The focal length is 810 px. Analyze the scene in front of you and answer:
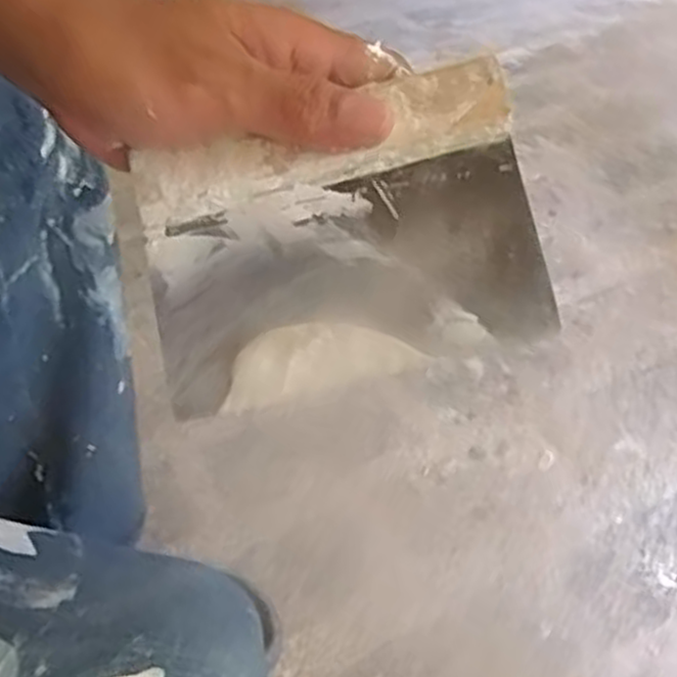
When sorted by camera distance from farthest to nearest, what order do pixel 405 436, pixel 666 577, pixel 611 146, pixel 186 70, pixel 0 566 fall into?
pixel 611 146 > pixel 405 436 > pixel 666 577 > pixel 0 566 > pixel 186 70

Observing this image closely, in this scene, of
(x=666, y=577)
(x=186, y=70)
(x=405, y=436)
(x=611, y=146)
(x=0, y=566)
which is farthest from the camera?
(x=611, y=146)

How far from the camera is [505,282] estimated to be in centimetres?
29.7

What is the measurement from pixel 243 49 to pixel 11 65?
0.311ft

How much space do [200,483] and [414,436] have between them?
0.219 meters

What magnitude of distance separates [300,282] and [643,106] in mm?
1250

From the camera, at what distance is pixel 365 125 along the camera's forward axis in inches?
11.74

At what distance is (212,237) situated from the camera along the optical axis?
31.5 centimetres

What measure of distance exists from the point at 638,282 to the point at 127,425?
0.685 meters

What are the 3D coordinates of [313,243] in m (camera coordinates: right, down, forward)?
(-0.009, -0.036, 0.310)

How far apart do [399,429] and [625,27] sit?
3.691ft

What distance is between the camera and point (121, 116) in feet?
0.958

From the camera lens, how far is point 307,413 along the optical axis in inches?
33.55

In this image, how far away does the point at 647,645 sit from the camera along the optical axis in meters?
0.658

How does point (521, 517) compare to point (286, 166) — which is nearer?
point (286, 166)

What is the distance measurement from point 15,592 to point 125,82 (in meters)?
0.233

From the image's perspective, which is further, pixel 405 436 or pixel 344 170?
pixel 405 436

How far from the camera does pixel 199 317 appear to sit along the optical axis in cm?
31.2

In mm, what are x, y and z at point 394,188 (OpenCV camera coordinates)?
(22, -58, 310)

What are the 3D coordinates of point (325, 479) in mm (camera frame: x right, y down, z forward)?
(-12, 138, 792)

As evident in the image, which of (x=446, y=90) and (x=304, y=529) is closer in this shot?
(x=446, y=90)

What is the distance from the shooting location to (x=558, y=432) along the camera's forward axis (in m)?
0.827

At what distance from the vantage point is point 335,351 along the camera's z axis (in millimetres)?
294
